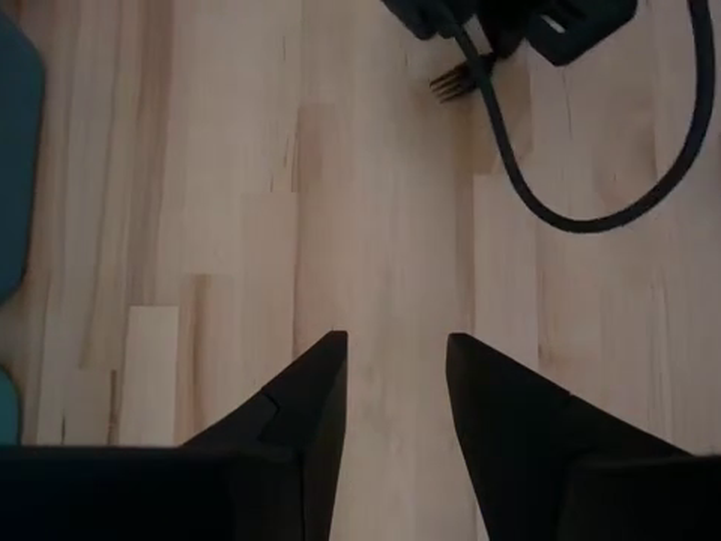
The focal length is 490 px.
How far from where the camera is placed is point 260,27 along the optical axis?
1.347 feet

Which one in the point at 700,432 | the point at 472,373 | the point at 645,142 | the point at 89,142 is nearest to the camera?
the point at 472,373

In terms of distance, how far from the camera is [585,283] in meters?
0.36

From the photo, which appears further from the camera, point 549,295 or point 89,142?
point 89,142

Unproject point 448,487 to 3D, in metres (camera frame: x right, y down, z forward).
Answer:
(0.064, 0.158, 0.352)

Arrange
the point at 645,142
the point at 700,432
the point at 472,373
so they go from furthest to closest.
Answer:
the point at 645,142 > the point at 700,432 > the point at 472,373

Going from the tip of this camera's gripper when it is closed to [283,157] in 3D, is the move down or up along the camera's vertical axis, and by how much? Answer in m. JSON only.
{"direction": "up", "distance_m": 0.112}

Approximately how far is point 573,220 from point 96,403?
396 mm

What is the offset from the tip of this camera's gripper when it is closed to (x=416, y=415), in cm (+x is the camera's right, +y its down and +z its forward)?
(3.2, 8.7, 25.1)

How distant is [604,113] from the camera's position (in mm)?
380

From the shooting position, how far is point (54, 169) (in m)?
0.41

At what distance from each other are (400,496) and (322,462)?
313 mm

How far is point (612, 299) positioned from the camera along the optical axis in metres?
0.36

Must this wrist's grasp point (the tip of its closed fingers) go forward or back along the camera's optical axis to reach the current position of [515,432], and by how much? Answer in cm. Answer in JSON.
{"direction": "back", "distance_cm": 3.9}

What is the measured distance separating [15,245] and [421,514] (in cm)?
37.5

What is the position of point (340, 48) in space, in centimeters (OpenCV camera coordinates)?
(-1.7, -18.3, 40.3)

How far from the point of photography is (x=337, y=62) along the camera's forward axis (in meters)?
0.40

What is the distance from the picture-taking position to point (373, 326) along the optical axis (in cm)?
37.1

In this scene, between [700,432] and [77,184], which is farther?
[77,184]

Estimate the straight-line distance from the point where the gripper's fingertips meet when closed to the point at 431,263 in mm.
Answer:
270

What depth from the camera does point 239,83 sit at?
405 millimetres

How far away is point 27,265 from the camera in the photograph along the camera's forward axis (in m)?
0.40

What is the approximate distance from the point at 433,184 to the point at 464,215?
0.115 ft

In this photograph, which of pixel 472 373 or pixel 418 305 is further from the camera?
pixel 418 305

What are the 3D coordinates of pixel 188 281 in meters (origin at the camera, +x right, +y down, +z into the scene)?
(-0.137, 0.009, 0.386)

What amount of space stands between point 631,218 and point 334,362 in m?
0.36

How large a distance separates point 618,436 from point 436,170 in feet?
1.11
